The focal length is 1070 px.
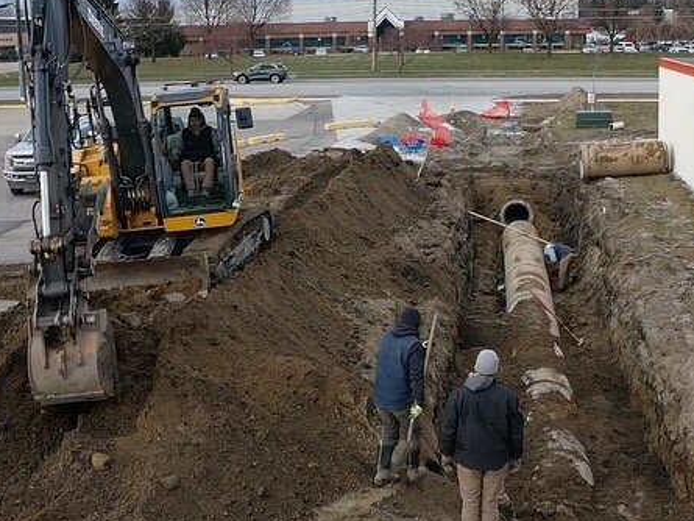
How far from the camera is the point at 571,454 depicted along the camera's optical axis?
39.5 ft

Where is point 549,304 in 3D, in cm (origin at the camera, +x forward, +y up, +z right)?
(1800, -76, 344)

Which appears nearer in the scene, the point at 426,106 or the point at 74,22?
the point at 74,22

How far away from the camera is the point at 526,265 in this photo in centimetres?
1963

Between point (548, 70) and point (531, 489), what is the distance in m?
58.5

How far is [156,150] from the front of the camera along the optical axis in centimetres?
1511

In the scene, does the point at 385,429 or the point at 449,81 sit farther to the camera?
the point at 449,81

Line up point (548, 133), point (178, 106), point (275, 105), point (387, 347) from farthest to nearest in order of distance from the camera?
1. point (275, 105)
2. point (548, 133)
3. point (178, 106)
4. point (387, 347)

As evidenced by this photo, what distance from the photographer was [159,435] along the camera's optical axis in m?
10.3

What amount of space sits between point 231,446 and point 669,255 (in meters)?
9.87

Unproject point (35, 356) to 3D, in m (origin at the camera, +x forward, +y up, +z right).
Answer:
(10.36, -0.89, -2.89)

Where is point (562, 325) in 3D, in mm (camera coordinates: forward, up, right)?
(17985, -1102, 3655)

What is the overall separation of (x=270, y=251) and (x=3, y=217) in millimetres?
11435

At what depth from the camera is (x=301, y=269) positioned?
627 inches

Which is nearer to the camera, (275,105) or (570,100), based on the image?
(570,100)

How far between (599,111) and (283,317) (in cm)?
2569

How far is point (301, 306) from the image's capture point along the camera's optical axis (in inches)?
567

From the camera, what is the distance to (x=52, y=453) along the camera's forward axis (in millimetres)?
10986

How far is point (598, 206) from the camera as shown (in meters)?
22.8

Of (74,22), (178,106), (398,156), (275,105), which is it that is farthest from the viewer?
(275,105)

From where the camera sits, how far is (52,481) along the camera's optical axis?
978cm

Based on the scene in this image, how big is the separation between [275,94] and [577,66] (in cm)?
2447

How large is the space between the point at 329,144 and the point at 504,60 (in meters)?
43.2
